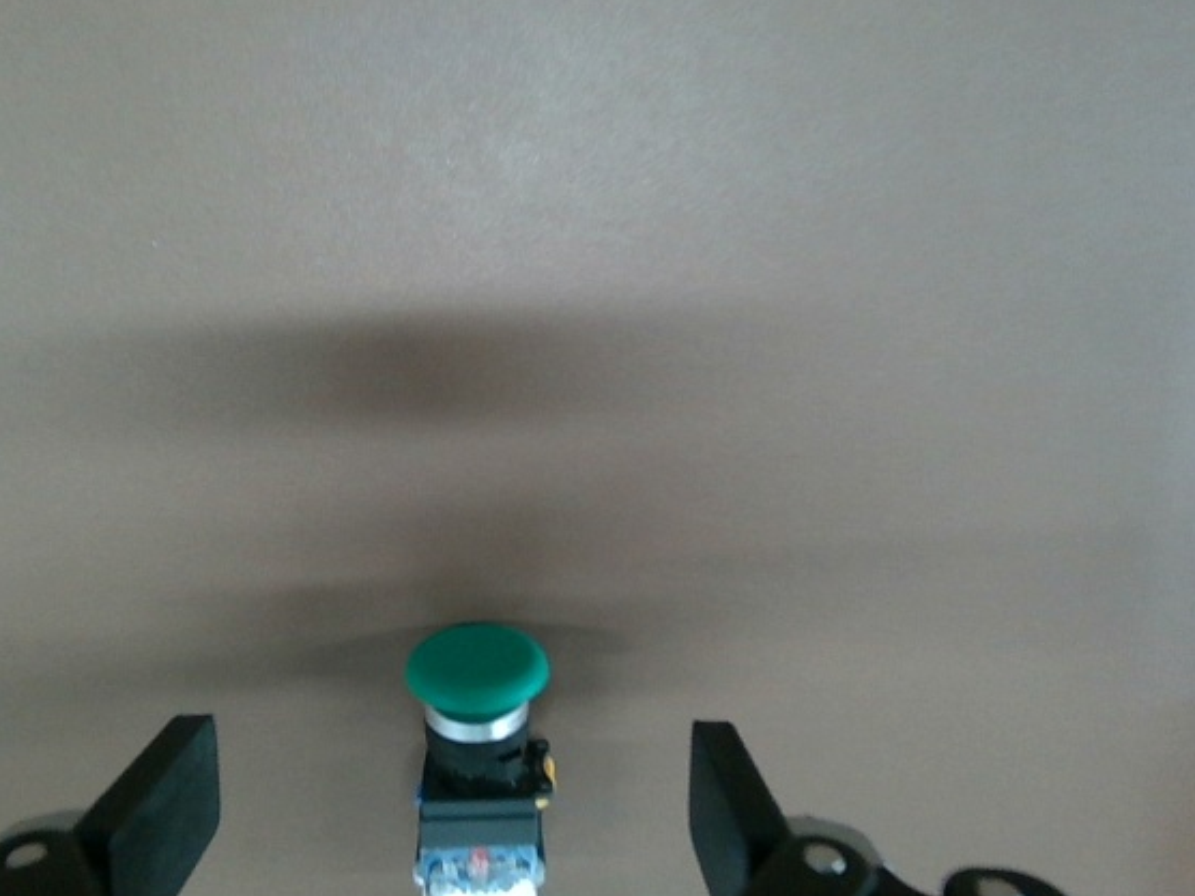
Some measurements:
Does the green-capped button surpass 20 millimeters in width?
yes
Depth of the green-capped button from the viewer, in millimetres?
approx. 224 millimeters
